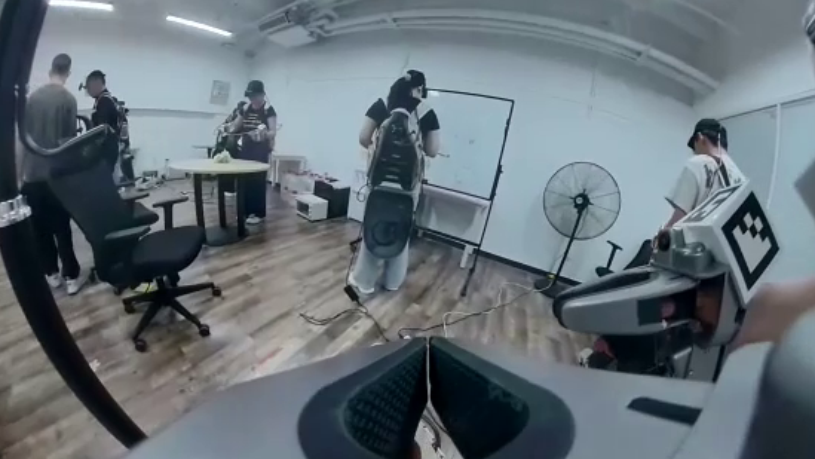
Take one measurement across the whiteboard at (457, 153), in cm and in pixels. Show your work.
Real span: about 86.0 cm
Endpoints: (449, 188), (471, 95)
Span in pixels = sqrt((471 - 449)^2 + (188 - 95)^2) = 96 px
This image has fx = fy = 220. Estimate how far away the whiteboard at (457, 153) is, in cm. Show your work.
Depth = focal length * real span / span in pixels = 220 * 86.0 / 96 = 197.1 cm
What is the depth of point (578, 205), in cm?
202.0
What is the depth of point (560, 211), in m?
2.160
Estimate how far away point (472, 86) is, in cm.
252.1
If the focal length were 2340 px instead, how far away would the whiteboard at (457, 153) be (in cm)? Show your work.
Depth = focal length * real span / span in pixels = 2340 * 86.0 / 96 = 2096.2 cm
